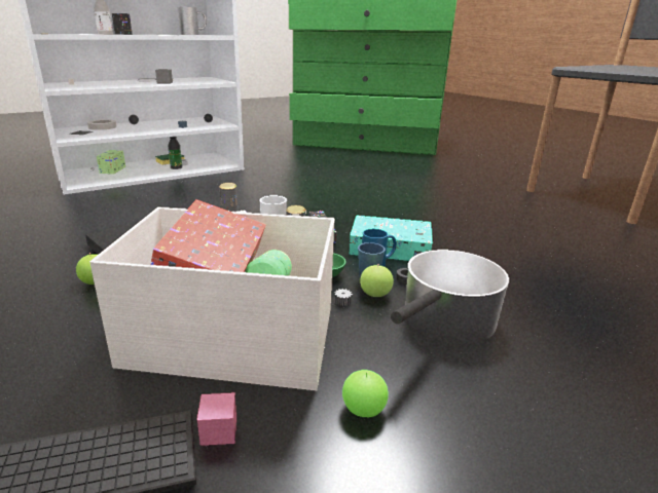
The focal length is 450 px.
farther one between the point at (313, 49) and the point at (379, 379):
the point at (313, 49)
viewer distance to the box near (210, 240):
80 centimeters
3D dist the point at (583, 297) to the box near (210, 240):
88 centimeters
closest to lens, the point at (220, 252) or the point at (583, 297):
the point at (220, 252)
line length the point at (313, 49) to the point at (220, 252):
180 centimeters
